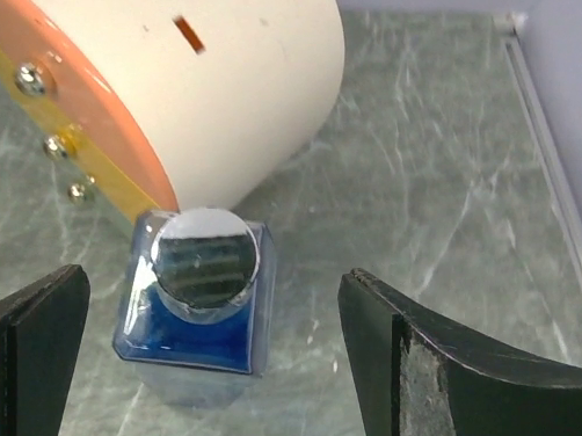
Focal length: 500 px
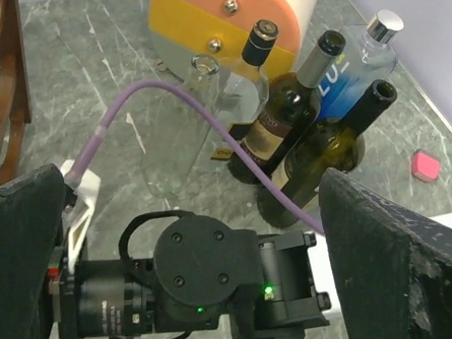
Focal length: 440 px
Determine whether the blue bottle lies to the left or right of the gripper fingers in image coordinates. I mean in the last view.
right
